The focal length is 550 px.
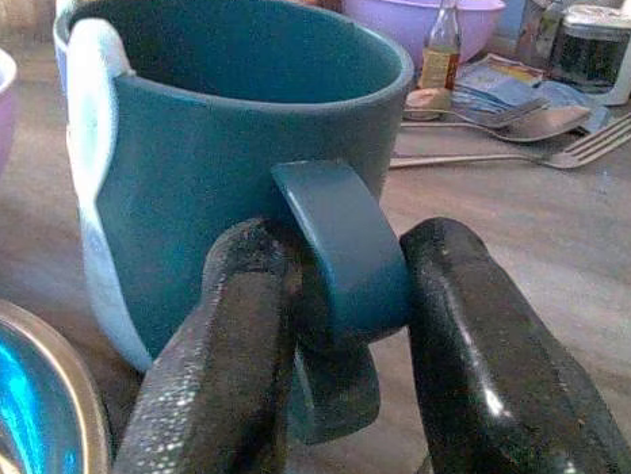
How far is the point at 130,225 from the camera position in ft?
0.37

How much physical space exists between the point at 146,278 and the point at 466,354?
0.258 ft

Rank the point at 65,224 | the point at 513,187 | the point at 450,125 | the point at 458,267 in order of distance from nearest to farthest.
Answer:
1. the point at 458,267
2. the point at 65,224
3. the point at 513,187
4. the point at 450,125

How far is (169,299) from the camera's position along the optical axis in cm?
12.2

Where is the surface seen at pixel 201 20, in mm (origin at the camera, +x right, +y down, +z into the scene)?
(-34, -64, 158)

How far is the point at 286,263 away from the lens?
81 mm

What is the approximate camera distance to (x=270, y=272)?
7.7 cm

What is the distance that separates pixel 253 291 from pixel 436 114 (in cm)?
33.6

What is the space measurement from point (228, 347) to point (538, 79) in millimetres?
443

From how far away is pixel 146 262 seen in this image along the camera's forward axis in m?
0.12

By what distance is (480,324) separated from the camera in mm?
66

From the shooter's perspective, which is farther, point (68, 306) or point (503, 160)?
point (503, 160)

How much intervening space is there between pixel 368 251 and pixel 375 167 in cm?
3.9

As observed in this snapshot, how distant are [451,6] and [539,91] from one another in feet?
0.33

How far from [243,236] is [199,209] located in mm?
21

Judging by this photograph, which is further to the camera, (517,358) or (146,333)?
(146,333)

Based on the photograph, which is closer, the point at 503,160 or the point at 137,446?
the point at 137,446

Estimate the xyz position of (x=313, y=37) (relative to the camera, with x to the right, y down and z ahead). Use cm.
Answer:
(-0.1, -6.0, 16.2)

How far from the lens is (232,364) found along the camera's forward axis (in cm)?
6.1

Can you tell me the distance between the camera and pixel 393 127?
121 mm

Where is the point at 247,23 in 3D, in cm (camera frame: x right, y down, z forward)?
(-2.1, -6.5, 16.3)

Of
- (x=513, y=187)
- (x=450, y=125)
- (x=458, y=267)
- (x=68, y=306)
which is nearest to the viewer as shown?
(x=458, y=267)

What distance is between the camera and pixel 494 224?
26.2cm
